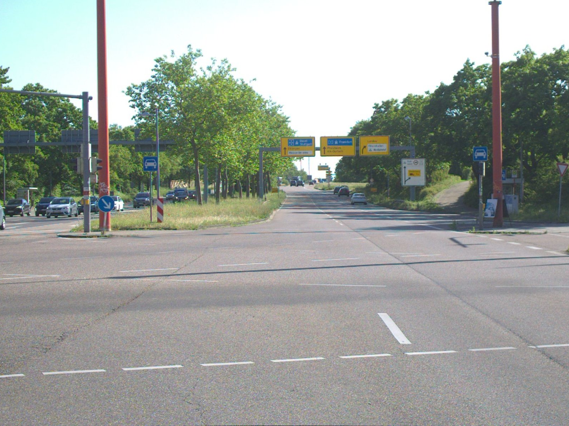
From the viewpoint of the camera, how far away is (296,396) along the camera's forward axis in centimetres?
954

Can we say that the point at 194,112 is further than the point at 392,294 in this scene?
Yes

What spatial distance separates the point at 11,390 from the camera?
9612 millimetres

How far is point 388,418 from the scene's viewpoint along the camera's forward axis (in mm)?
8580

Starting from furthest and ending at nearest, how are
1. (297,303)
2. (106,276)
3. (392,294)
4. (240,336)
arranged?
(106,276) > (392,294) > (297,303) > (240,336)

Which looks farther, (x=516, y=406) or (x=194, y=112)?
(x=194, y=112)

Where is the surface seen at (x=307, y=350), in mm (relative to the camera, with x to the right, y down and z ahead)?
(230, 1366, 12190)

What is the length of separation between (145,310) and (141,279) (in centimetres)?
515

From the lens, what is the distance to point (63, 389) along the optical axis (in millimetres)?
9687

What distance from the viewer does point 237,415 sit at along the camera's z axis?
8.70m

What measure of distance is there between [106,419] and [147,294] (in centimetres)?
990

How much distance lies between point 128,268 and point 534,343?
1311 cm

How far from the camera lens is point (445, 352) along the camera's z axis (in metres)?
12.1

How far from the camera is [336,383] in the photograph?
10.1 m

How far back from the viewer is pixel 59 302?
16904mm

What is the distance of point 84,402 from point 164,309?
6.71 m

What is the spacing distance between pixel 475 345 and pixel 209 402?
13.3 ft

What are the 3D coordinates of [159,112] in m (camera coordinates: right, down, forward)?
(-7.24, -5.78, 70.51)

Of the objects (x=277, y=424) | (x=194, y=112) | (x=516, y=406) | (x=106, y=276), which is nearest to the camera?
(x=277, y=424)

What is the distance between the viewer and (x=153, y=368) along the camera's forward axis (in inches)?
426

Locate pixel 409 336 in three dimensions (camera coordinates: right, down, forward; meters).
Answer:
(1.36, 1.33, 13.25)

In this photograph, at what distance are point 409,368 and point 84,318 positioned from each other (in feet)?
17.6

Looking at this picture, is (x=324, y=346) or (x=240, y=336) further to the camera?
(x=240, y=336)
